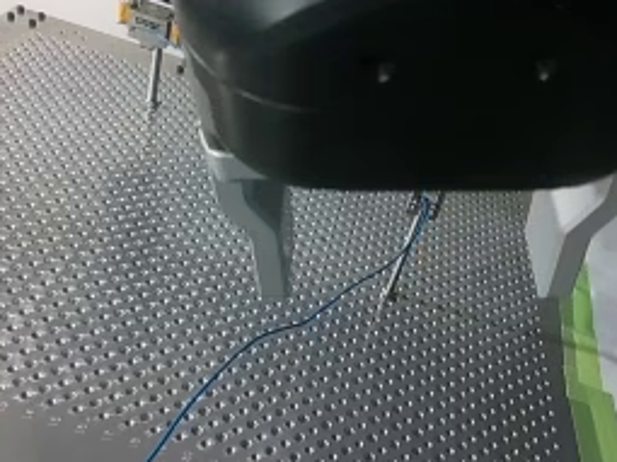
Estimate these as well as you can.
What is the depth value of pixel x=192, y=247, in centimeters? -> roughly 75.7 cm
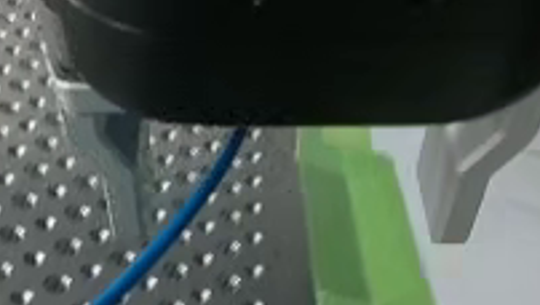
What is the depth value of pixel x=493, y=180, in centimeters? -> roughly 43.5 cm
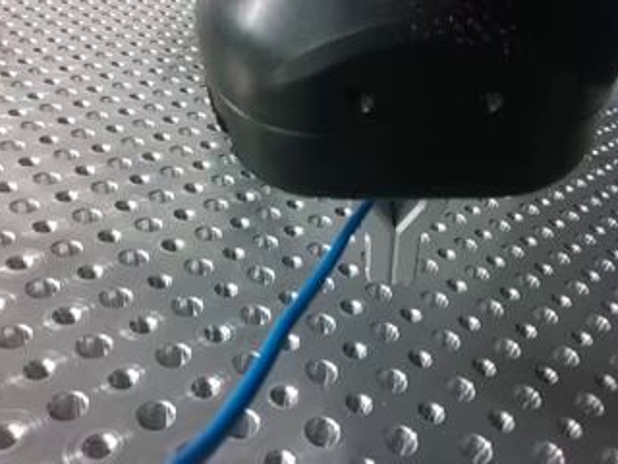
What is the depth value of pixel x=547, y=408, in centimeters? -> roughly 16.4 cm
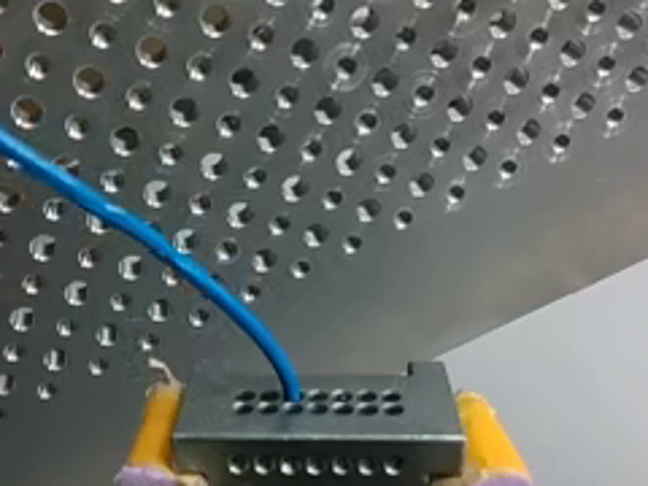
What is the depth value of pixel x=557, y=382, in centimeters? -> roughly 35.2 cm
